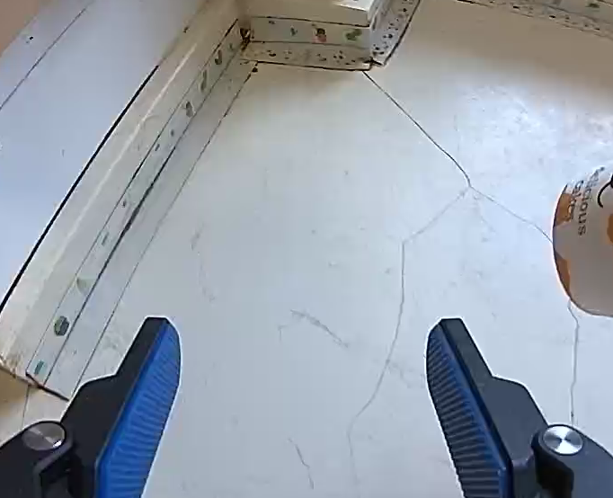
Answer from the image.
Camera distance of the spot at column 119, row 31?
about 242 millimetres
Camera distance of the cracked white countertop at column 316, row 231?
about 272 millimetres
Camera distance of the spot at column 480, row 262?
about 257 millimetres
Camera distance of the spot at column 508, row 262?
about 255 millimetres
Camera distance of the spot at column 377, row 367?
about 236 millimetres
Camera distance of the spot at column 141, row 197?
about 284 millimetres
